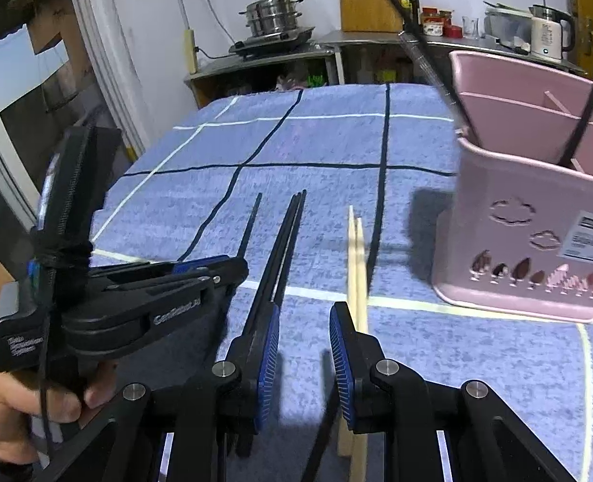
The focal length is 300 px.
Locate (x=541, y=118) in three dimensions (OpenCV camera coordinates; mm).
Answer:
(135, -67, 111)

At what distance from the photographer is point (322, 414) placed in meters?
0.143

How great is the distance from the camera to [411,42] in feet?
0.321

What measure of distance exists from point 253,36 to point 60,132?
274.4 cm

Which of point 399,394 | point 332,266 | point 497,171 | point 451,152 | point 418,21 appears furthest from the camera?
point 418,21

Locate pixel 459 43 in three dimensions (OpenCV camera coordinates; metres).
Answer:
(0.658, -0.800, 0.866)

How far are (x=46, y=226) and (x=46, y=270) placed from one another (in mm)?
18

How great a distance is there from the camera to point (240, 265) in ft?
0.708

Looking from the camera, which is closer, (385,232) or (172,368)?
(172,368)

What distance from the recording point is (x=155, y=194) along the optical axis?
349 millimetres

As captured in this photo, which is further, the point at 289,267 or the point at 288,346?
the point at 289,267

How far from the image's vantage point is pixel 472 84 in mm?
151

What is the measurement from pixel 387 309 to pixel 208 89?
1507mm

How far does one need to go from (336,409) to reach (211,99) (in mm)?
1558

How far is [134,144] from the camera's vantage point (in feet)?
3.972

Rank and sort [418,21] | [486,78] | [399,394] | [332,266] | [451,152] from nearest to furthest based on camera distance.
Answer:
[399,394], [486,78], [332,266], [451,152], [418,21]

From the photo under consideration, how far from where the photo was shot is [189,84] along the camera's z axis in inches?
49.01

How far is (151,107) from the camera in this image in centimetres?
110.0

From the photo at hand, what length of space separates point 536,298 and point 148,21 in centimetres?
149.2

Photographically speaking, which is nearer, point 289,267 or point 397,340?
point 397,340

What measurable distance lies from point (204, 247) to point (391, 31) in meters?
1.453

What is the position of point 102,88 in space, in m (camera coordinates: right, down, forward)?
(-0.896, -0.697, 1.020)

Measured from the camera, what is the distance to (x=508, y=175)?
0.105m
